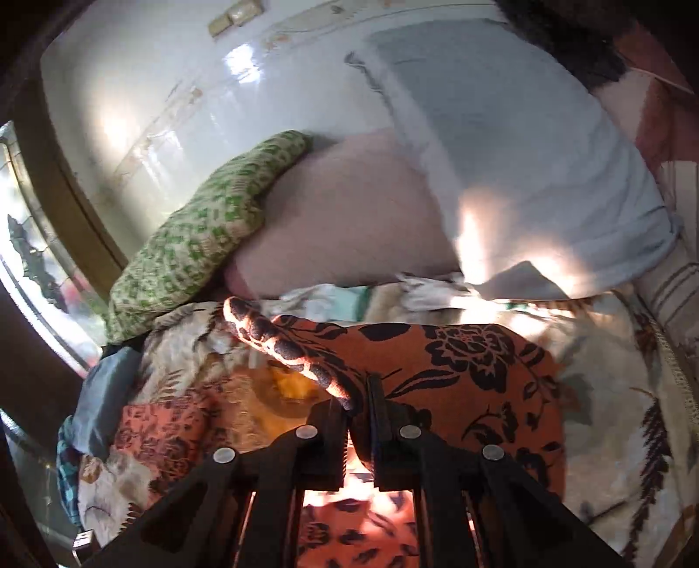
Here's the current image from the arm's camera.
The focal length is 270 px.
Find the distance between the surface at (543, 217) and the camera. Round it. It's 0.22 metres away.
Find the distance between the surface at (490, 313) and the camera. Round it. It's 0.32 metres away.
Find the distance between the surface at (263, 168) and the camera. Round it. It's 0.47 metres away.
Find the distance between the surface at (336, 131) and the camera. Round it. It's 0.57 metres away.
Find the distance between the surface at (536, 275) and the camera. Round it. It's 0.23 metres away.
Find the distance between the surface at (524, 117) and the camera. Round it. It's 0.23 metres away.
